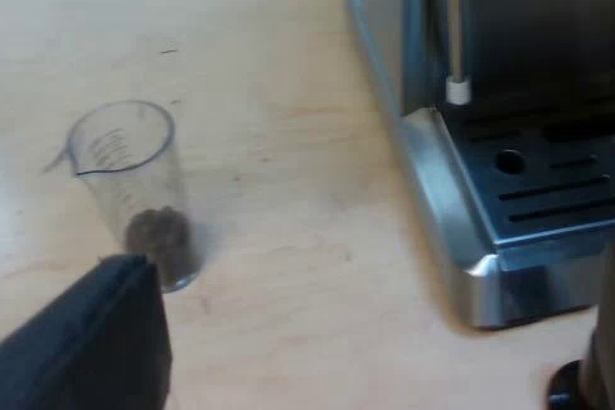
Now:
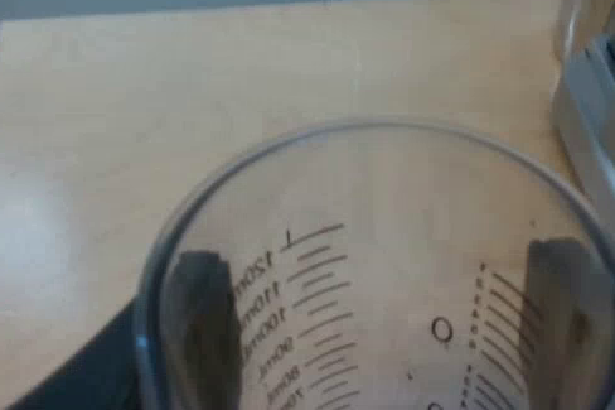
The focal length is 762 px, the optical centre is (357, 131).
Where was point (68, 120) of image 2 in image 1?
out of view
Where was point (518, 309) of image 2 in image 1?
moved
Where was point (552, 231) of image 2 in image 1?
moved
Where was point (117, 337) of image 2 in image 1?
on the gripper
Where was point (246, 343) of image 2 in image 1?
moved
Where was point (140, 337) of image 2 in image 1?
on the gripper
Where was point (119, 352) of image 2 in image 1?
on the gripper
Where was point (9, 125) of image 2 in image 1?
out of view
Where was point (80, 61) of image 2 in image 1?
out of view
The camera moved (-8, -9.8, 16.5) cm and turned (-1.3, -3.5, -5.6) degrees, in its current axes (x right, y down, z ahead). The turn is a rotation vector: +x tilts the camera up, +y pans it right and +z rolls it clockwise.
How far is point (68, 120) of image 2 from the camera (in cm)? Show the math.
Match in image 1: out of view, so can't triangulate
Depth by eye ≈ 47.8 cm
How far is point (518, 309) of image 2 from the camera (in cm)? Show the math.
Match in image 1: it moved, so can't triangulate
Depth by eye ≈ 11.2 cm
